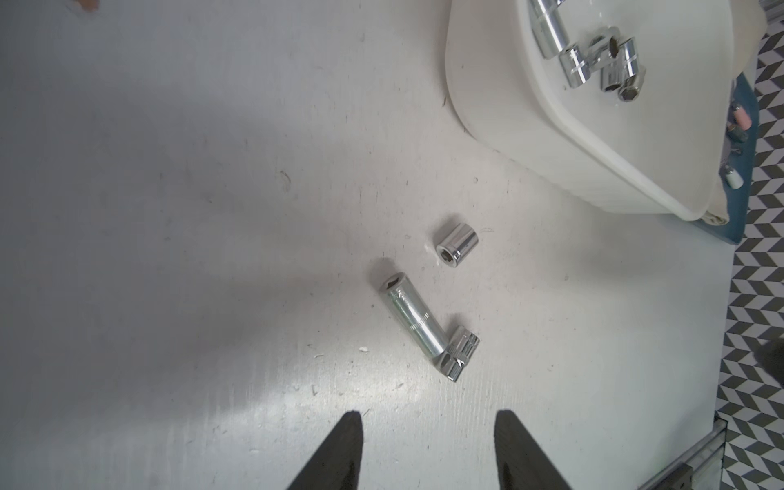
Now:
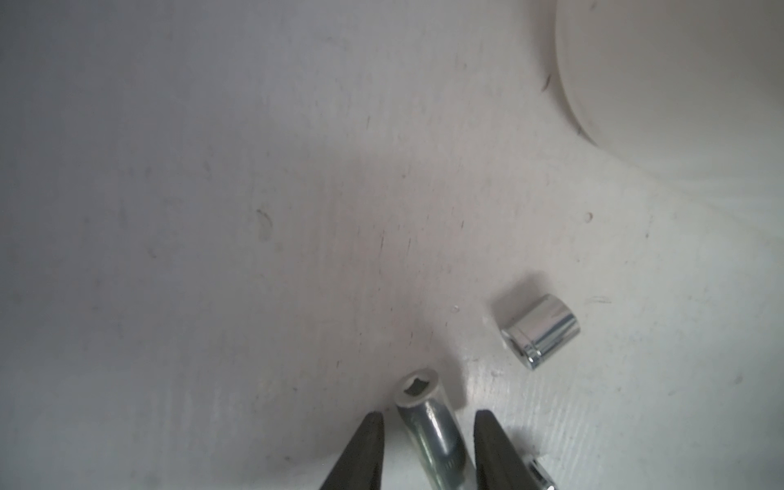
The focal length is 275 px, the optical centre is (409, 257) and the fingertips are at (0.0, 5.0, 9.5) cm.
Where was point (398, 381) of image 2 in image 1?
[378, 287]
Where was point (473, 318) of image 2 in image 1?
[419, 242]
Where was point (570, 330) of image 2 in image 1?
[475, 240]
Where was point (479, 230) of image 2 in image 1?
[417, 187]
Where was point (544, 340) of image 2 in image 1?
[461, 248]
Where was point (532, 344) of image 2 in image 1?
[455, 250]
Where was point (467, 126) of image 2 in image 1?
[404, 124]
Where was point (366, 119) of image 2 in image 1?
[345, 117]
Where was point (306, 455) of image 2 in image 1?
[321, 341]
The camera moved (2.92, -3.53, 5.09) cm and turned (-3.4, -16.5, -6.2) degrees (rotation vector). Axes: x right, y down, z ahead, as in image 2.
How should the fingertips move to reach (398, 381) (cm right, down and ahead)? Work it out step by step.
Same point in image 1: (378, 287)
Lens distortion: small
Corrected for the turn = (378, 287) rotated by (3.4, 16.5, 6.2) degrees = (455, 271)
Parallax in y = 271 − 381 = -110 px
Pixels from centre = 271 − 257 = 14 px
Depth = (focal length × move down − pixels from centre × move ahead) / parallax = (275 × (-3.53) − 14 × 5.09) / (-110) = (-970.75 − 71.26) / (-110) = -1042.01 / (-110) = 9.5 cm
Right of the camera ≈ -0.4 cm
Down from the camera ≈ 4.0 cm
From the fingertips = (right, down, depth) − fingertips = (-0.4, 4.0, 9.5) − (0.0, 5.0, 9.5) = (-0.4, -1.0, 0.0) cm
Is that point where the fingertips would close? yes
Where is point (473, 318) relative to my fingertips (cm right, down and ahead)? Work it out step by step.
Same point in image 1: (419, 242)
Lens distortion: small
Corrected for the turn = (419, 242) rotated by (3.4, 16.5, 6.2) degrees = (504, 230)
Parallax in y = 230 − 318 = -88 px
Pixels from centre = 230 − 257 = -27 px
Depth = (focal length × move down − pixels from centre × move ahead) / parallax = (275 × (-3.53) − (-27) × 5.09) / (-88) = (-970.75 − (-137.43)) / (-88) = -833.32 / (-88) = 9.5 cm
Right of the camera ≈ 2.2 cm
Down from the camera ≈ 1.9 cm
From the fingertips = (right, down, depth) − fingertips = (2.2, 1.9, 9.5) − (0.0, 5.0, 9.5) = (2.2, -3.1, 0.0) cm
Is that point where the fingertips would close? no
